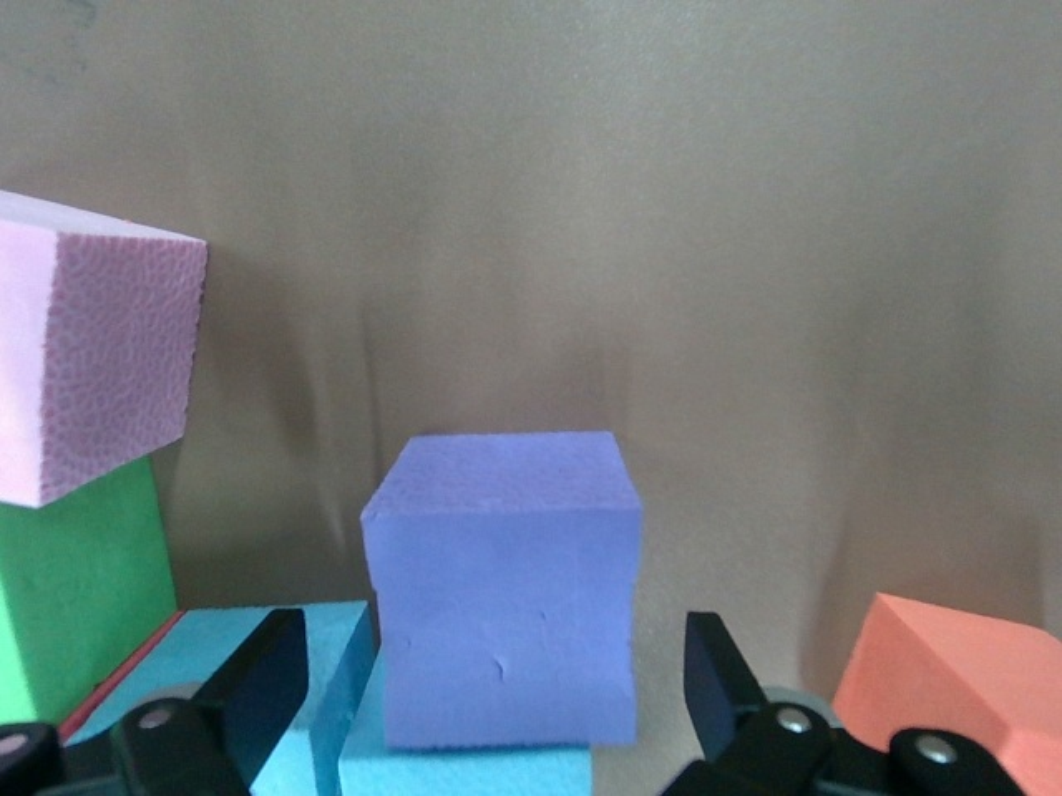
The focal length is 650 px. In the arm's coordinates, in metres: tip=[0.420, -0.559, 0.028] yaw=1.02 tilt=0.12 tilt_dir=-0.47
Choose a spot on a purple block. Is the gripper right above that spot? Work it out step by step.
Purple block: pixel (501, 587)
Where the gripper would land: (495, 648)
Error right in the image ≈ 0.003 m
Error up in the image ≈ 0.029 m
Image right, in the arm's axes = (cos(yaw), sin(yaw)) = (cos(1.02), sin(1.02)) = (0.523, 0.852)
Image up, in the arm's axes = (-sin(yaw), cos(yaw)) = (-0.852, 0.523)
Move = error right × image right + error up × image up = 0.003 × (0.523, 0.852) + 0.029 × (-0.852, 0.523) = (-0.023, 0.018) m
Target = tip + move = (0.420, -0.559) + (-0.023, 0.018) = (0.397, -0.541) m
Length of the move = √((-0.023)² + 0.018²) = 0.029 m
Lined up (within 0.02 m)? 0.029 ≥ 0.02, so no
